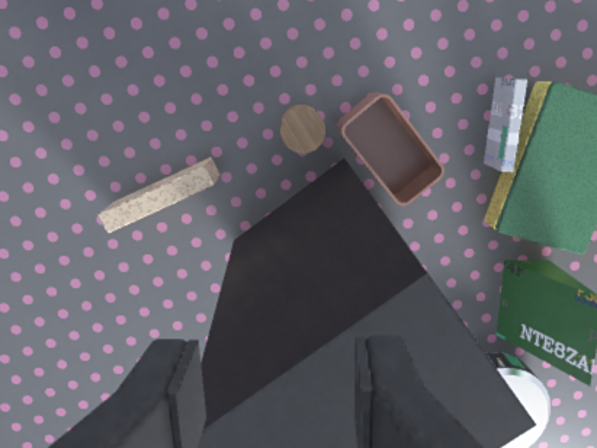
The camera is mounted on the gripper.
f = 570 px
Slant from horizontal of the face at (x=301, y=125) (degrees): 0
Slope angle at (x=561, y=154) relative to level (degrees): 0
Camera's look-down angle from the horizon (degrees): 75
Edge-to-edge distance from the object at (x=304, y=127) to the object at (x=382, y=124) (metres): 0.011
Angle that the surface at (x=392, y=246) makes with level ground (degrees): 90
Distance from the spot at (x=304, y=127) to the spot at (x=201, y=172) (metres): 0.077
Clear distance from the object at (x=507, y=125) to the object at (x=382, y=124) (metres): 0.040
